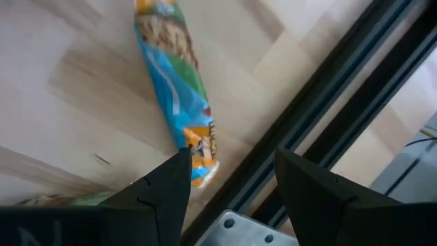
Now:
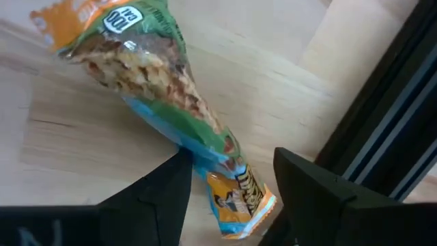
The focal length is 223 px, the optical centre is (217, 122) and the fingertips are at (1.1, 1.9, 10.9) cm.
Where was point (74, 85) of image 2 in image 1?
[105, 49]
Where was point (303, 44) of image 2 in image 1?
[255, 62]
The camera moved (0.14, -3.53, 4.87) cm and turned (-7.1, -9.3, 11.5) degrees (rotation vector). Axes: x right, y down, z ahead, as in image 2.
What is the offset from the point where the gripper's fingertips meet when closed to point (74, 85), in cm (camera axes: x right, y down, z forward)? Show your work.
In image 1: (105, 49)
Lens distortion: small
Without the rotation = (105, 49) rotated by (7.1, 9.3, -11.5) degrees = (129, 44)
Shift in x = 129 − 74 = 55 px
Pixels from centre = 129 − 217 = -88 px
Depth = (focal length × move right − pixels from centre × move ahead) ÷ shift = (223 × 0.14 − (-88) × 4.87) ÷ 55 = (31.22 − (-428.56)) ÷ 55 = 459.78 ÷ 55 = 8.4 cm
Right of the camera = (x − centre x) × depth ÷ focal length = (74 − 217) × 8.4 ÷ 223 = -5.4 cm
Down from the camera = (y − centre y) × depth ÷ focal length = (85 − 122) × 8.4 ÷ 223 = -1.4 cm
Offset = (right, down, depth) − fingertips = (-5.4, -1.4, 8.4) − (1.1, 1.9, 10.9) = (-6.5, -3.3, -2.5) cm
Between the fingers? no
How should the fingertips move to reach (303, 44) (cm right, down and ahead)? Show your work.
In image 1: (255, 62)
Lens distortion: small
Without the rotation = (255, 62) rotated by (7.1, 9.3, -11.5) degrees = (279, 17)
Shift in y = 17 − 44 = -27 px
Pixels from centre = 17 − 122 = -105 px
Depth = (focal length × move down − pixels from centre × move ahead) ÷ shift = (223 × (-3.53) − (-105) × 4.87) ÷ (-27) = (-787.19 − (-511.35)) ÷ (-27) = -275.84 ÷ (-27) = 10.2 cm
Right of the camera = (x − centre x) × depth ÷ focal length = (303 − 217) × 10.2 ÷ 223 = 3.9 cm
Down from the camera = (y − centre y) × depth ÷ focal length = (44 − 122) × 10.2 ÷ 223 = -3.6 cm
Offset = (right, down, depth) − fingertips = (3.9, -3.6, 10.2) − (1.1, 1.9, 10.9) = (2.8, -5.5, -0.7) cm
Between the fingers? no
